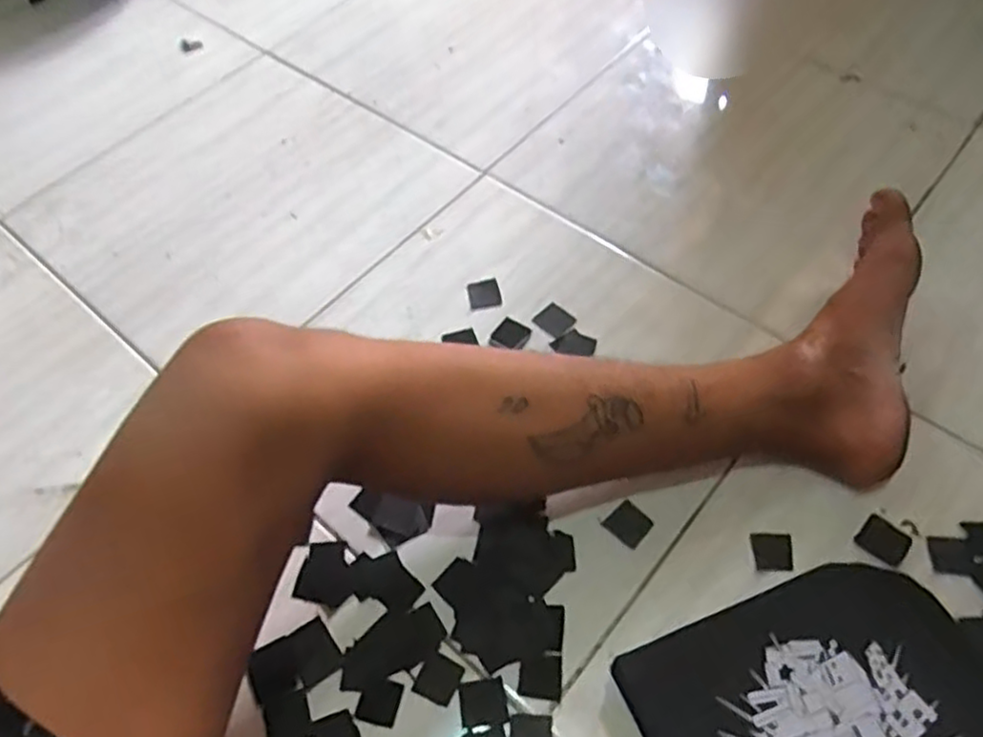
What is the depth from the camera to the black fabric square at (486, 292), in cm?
69.4
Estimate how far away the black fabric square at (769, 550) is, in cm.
54.1
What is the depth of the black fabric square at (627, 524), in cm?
56.0
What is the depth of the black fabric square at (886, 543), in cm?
53.8
